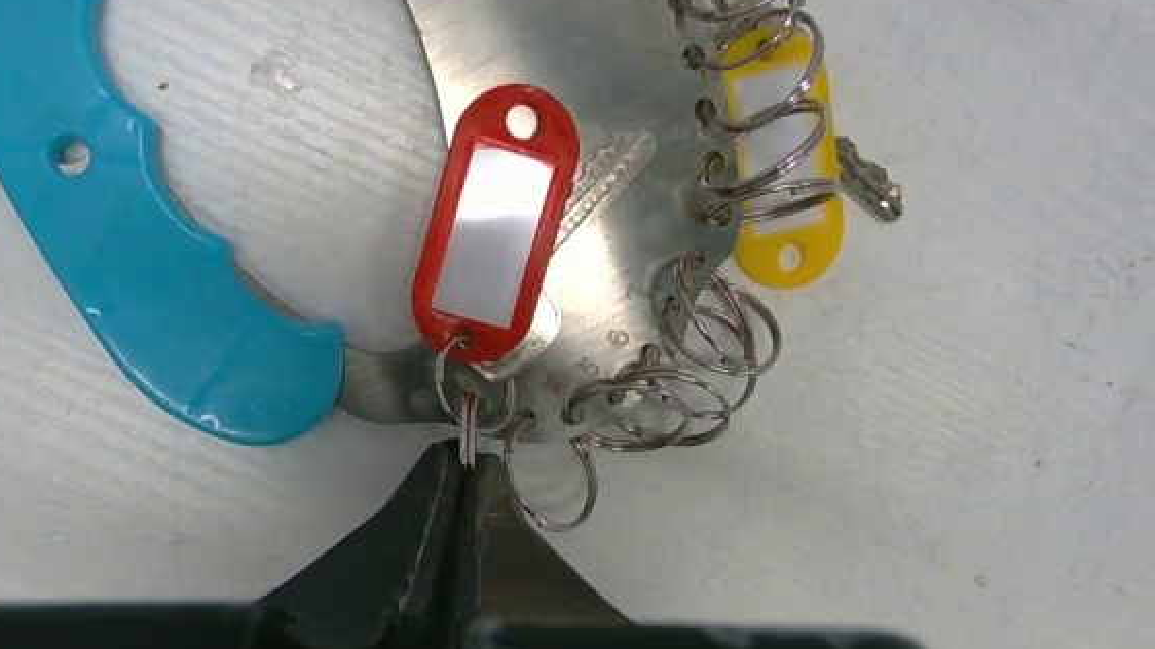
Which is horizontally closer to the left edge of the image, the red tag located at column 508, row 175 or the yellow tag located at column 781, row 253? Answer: the red tag
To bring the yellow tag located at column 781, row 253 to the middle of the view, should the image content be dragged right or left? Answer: left
